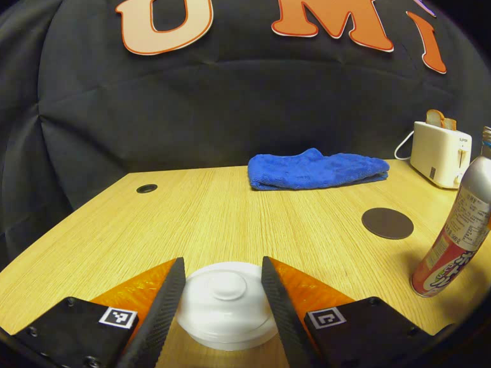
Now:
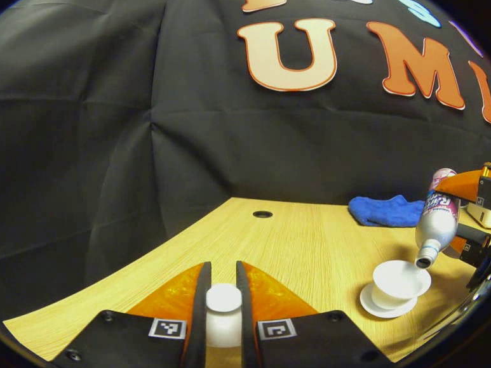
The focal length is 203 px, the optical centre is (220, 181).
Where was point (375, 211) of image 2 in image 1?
[273, 171]
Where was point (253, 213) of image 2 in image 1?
[138, 189]
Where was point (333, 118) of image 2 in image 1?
[212, 73]
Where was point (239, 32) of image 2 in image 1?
[118, 7]
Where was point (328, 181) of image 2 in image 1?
[219, 143]
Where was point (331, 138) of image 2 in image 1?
[213, 94]
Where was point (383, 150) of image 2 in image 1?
[282, 100]
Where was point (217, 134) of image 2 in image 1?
[96, 112]
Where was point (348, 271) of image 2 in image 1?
[203, 258]
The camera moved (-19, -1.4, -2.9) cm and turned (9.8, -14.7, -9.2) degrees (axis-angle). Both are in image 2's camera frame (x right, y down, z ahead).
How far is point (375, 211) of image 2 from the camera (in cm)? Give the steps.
Same point in image 1: (273, 171)
Lens distortion: too large to triangulate
Estimated depth ≈ 42.4 cm
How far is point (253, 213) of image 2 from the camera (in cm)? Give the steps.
Same point in image 1: (138, 189)
Lens distortion: too large to triangulate
Estimated depth ≈ 57.7 cm
